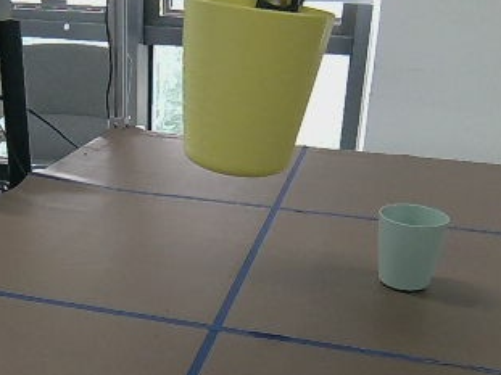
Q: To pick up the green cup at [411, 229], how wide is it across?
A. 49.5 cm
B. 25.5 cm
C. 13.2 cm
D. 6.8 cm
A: D
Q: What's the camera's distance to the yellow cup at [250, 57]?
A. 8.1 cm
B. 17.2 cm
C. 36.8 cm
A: C
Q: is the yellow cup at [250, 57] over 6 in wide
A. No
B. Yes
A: A
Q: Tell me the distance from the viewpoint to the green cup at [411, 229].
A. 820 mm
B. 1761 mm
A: A
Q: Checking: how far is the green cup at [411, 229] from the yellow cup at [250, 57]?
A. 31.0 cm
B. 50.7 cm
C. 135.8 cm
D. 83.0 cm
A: B
